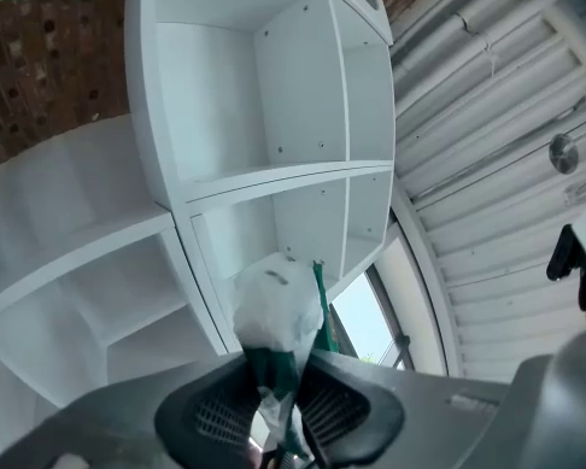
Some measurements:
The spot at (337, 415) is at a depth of 2.4 inches.
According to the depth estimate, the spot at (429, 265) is 47.9 inches from the camera.
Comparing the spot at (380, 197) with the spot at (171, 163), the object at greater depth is the spot at (380, 197).
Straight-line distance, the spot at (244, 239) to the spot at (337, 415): 18.2 inches.
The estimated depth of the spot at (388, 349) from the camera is 52.0 inches.
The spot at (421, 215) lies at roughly 53.2 inches from the camera.
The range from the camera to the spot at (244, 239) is 19.3 inches.
